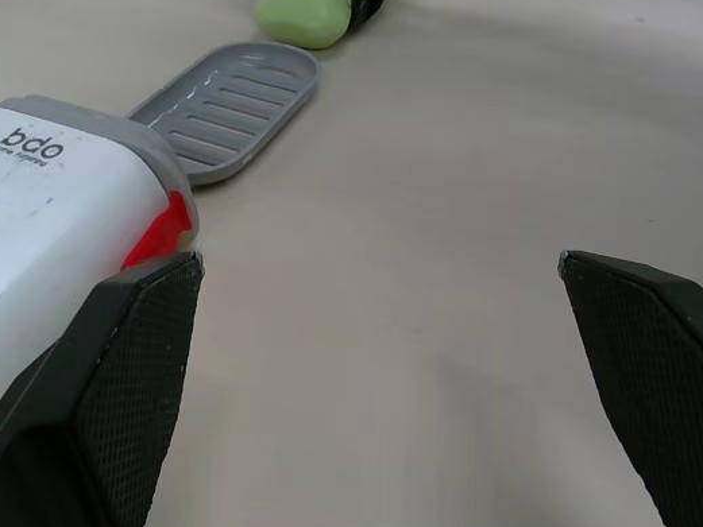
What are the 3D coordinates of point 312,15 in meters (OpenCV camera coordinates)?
(-0.019, -0.120, 0.249)

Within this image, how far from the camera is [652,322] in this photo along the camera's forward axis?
7.6 cm

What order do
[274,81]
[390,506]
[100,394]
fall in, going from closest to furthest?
[100,394], [390,506], [274,81]

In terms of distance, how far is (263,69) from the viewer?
0.240 metres

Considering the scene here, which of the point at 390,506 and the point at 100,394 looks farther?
the point at 390,506

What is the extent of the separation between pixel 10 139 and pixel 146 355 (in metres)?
0.105

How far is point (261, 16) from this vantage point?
257mm

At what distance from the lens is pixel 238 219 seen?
0.588 feet

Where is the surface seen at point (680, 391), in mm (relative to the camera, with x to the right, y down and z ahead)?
(43, 17, 70)

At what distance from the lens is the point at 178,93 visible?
0.222 meters

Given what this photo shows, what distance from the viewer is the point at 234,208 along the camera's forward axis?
18.3 cm

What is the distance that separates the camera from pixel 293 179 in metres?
0.193

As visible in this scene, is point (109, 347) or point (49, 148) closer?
point (109, 347)

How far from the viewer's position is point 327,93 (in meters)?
0.233

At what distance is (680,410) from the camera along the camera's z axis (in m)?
0.070

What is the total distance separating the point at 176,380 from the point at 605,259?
7.7cm

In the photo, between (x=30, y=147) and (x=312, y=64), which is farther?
(x=312, y=64)

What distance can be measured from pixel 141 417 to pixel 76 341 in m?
0.014

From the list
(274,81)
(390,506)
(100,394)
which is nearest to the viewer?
(100,394)

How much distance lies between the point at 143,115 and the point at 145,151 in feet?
0.255

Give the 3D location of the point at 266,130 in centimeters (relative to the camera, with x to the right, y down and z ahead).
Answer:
(-3.3, -5.2, 20.2)
